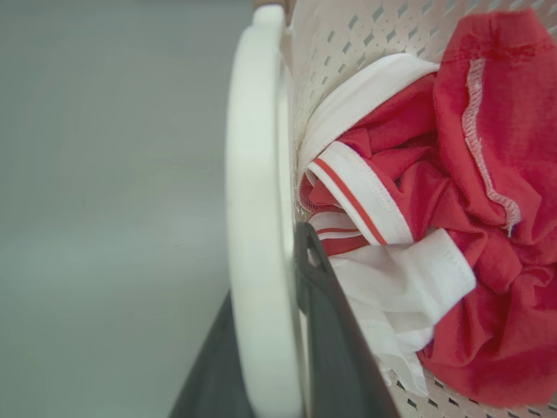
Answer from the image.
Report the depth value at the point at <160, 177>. around 14.7 in
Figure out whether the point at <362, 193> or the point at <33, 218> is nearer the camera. the point at <362, 193>
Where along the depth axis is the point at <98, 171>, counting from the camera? around 14.5 in
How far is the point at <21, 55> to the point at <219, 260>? around 15.0 in
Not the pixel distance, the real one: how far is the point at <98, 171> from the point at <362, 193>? around 14.4 in
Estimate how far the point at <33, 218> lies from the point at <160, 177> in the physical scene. around 6.6 in
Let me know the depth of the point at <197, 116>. around 15.3 in
